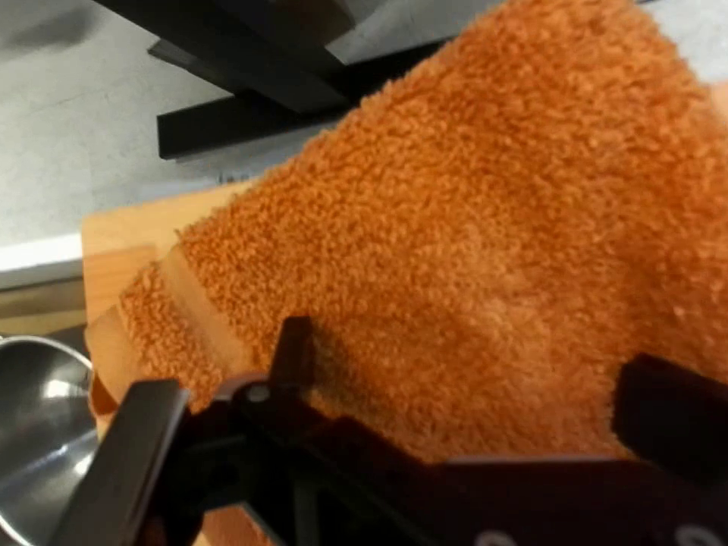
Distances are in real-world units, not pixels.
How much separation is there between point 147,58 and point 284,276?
0.919m

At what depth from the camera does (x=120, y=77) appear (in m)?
0.953

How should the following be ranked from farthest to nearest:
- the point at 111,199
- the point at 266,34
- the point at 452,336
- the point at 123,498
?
the point at 111,199 > the point at 266,34 > the point at 452,336 > the point at 123,498

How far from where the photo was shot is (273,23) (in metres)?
0.561

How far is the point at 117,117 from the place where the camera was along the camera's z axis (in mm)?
958

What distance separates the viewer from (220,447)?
102 millimetres

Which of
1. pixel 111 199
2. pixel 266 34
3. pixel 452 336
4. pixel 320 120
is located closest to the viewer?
pixel 452 336

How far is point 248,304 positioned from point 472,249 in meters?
0.065

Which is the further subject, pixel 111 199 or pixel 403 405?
pixel 111 199

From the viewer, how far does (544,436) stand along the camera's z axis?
13.3 cm

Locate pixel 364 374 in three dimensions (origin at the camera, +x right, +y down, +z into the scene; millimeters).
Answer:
(0, 27, 148)

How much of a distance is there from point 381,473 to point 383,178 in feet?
0.272

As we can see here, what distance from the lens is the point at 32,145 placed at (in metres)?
1.035

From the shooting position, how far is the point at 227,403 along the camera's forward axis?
4.57 inches

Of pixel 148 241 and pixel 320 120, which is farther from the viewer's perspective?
pixel 320 120

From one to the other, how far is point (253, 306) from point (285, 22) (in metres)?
0.510

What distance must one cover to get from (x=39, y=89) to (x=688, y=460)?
1188 millimetres

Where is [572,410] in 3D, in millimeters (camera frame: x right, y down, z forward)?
(50, 33, 132)

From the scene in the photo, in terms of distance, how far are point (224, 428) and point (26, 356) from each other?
24.1 cm

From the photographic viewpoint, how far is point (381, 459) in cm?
8.6

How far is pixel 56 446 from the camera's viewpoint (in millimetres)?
315

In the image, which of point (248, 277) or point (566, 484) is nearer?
point (566, 484)

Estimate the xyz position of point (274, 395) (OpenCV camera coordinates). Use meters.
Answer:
(-0.018, 0.025, 0.113)
